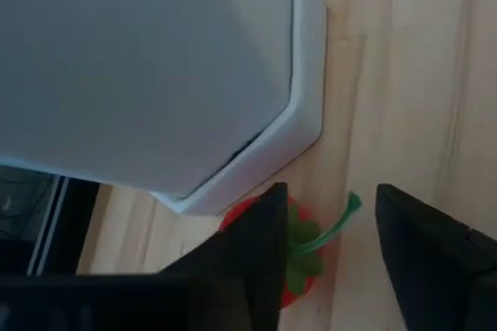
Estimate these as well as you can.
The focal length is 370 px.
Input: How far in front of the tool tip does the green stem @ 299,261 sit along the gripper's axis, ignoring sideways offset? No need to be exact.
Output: approx. 0.01 m
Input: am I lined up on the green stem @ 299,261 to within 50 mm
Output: yes
